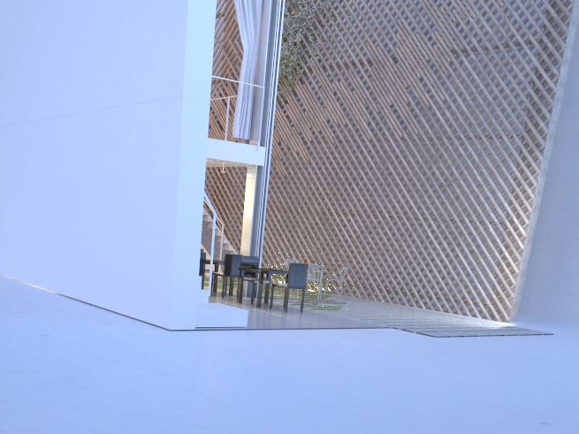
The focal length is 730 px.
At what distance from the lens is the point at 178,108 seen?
4820 mm

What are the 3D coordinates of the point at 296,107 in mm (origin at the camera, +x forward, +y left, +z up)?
(9705, -66, 1214)

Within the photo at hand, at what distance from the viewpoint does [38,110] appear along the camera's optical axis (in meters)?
6.67

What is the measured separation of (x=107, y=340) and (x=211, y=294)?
128 inches

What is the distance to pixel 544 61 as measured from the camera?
762 centimetres

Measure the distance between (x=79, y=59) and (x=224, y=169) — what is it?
480cm

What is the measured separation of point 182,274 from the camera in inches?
189

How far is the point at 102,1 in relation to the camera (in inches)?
225

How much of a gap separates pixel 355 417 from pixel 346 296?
5.80 metres

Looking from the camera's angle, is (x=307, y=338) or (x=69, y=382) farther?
(x=307, y=338)

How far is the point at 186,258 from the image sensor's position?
482cm

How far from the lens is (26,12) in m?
6.88

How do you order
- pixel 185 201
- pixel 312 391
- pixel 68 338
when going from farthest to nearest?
pixel 185 201 > pixel 68 338 > pixel 312 391

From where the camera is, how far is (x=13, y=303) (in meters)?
5.42

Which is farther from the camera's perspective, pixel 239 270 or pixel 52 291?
pixel 239 270

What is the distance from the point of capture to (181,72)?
481 centimetres

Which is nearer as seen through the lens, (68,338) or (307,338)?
(68,338)

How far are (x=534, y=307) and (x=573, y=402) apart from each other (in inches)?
191

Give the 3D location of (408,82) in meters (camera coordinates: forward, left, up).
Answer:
(8.55, -1.21, 1.27)

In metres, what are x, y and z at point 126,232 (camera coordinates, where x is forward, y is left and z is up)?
(5.30, 1.14, -0.10)

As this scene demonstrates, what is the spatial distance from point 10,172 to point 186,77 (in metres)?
3.20

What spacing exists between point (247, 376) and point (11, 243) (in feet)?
14.8

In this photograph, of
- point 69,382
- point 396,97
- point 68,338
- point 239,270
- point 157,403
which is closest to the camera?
point 157,403
